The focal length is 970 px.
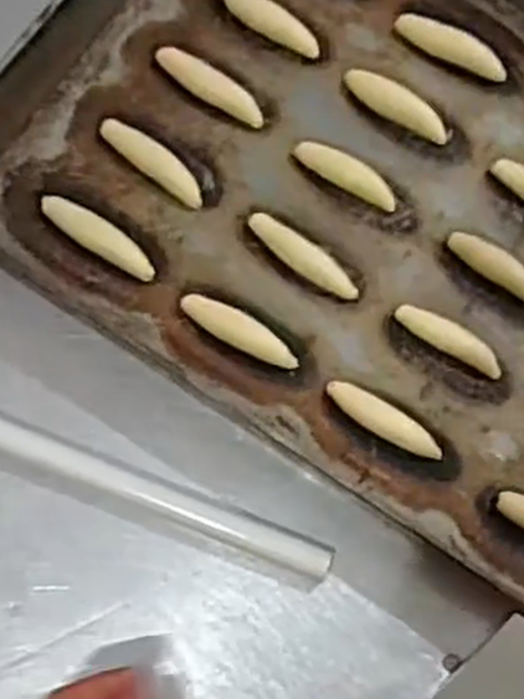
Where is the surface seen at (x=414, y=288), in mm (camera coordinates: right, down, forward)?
(97, -38, 623)

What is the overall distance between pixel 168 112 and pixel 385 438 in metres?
0.25

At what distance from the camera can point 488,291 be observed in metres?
0.63

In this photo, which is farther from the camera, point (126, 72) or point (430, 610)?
point (126, 72)

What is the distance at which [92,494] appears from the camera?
23.10 inches

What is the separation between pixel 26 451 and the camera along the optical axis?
594 mm

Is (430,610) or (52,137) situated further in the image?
(52,137)

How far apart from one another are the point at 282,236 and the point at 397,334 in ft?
0.31

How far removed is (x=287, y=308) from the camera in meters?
0.62

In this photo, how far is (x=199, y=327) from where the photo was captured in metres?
0.61

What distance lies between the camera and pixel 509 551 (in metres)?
0.58

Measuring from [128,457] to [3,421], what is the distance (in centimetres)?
7.7

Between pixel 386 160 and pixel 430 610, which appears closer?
pixel 430 610

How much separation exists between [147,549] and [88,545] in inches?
1.34

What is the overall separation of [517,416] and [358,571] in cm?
14.1

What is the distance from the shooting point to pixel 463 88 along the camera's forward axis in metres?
0.66

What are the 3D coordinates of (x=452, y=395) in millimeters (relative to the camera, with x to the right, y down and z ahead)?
(120, 29, 602)

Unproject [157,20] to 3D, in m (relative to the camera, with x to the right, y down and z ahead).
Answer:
(-0.065, -0.209, 0.670)

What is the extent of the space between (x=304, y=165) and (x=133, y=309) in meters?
0.14

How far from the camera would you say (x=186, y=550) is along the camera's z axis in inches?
22.82

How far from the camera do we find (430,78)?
2.168ft
